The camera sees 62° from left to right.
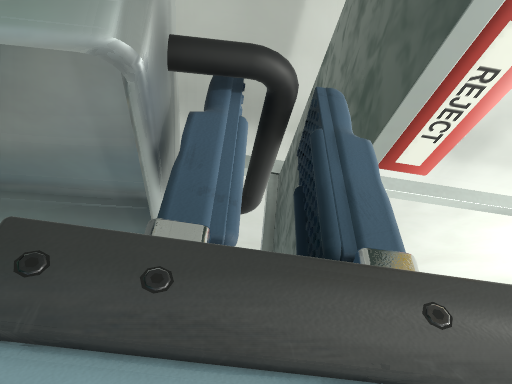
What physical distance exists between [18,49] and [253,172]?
0.094 metres

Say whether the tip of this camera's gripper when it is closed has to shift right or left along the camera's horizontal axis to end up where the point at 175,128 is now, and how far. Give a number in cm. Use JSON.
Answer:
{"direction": "left", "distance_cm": 3.6}

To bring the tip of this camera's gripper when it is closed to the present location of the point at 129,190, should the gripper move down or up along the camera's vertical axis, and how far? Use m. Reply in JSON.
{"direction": "down", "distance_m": 0.027}

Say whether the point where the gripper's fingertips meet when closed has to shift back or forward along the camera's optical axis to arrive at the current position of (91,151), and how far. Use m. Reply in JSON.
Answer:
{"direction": "forward", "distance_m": 0.049}

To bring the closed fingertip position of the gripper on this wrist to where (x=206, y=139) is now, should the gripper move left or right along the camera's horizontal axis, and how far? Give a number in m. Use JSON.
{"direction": "left", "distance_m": 0.018}

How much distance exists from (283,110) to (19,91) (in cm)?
10.4

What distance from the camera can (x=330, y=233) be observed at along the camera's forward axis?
0.091 m

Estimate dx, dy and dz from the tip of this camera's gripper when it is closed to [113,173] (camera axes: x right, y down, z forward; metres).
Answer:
(-0.080, 0.018, 0.068)

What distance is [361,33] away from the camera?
382 millimetres

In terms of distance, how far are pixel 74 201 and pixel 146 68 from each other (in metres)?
0.173

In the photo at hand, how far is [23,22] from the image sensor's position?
0.073m

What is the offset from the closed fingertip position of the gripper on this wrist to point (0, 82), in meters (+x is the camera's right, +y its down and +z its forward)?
(-0.102, -0.013, 0.007)

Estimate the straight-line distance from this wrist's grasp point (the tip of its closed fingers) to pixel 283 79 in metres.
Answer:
0.028

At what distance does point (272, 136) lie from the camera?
0.486 ft

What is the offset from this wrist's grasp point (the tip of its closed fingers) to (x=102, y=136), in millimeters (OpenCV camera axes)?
(-75, 3, 38)

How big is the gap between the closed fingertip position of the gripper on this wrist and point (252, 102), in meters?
0.676

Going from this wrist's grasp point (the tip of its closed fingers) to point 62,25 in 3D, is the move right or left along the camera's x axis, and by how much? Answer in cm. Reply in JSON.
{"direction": "left", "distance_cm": 4.0}

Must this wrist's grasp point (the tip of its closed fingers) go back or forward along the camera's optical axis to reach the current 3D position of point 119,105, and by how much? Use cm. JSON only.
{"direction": "forward", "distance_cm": 1.9}

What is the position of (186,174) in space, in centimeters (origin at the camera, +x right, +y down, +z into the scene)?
(-1.6, -0.4, 9.6)

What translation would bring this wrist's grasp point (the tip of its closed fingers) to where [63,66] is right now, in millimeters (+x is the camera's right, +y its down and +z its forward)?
(-74, -17, -1)
